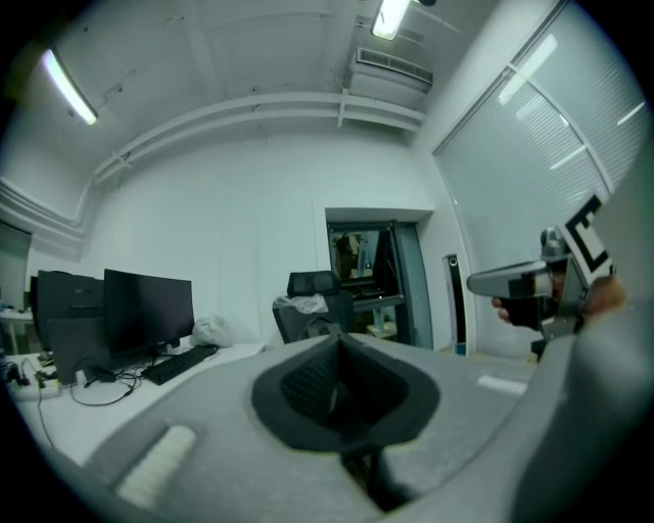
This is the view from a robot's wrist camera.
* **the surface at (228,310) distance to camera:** 113 cm.
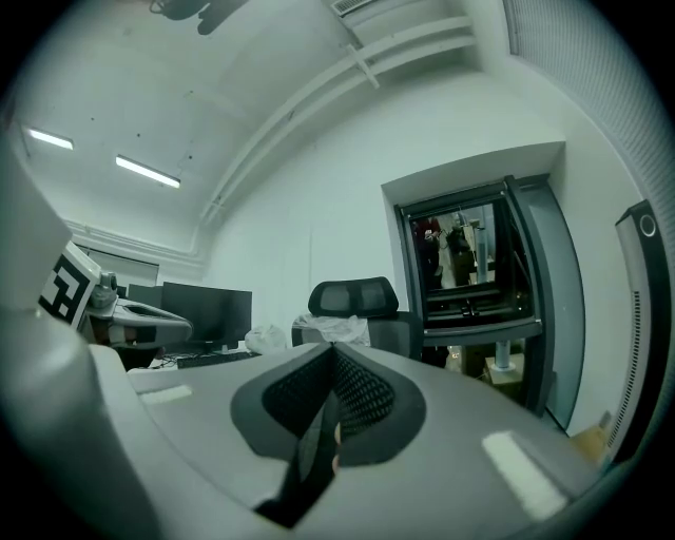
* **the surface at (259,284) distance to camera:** 160 cm.
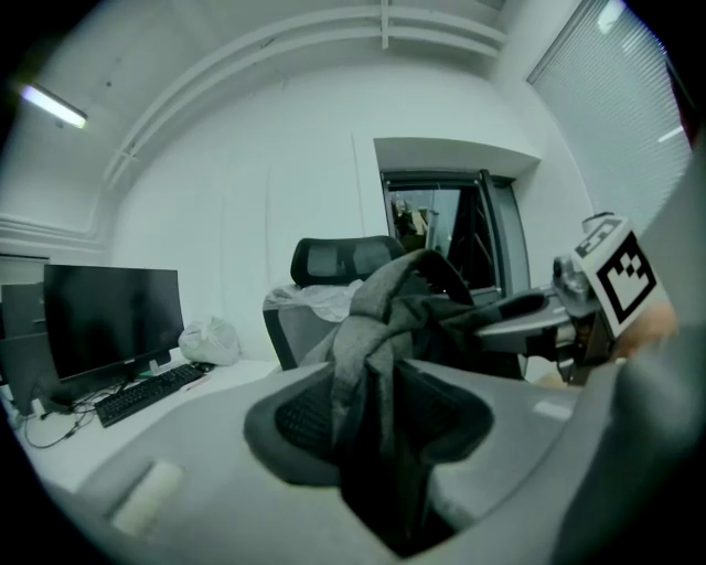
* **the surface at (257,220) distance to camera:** 80 cm.
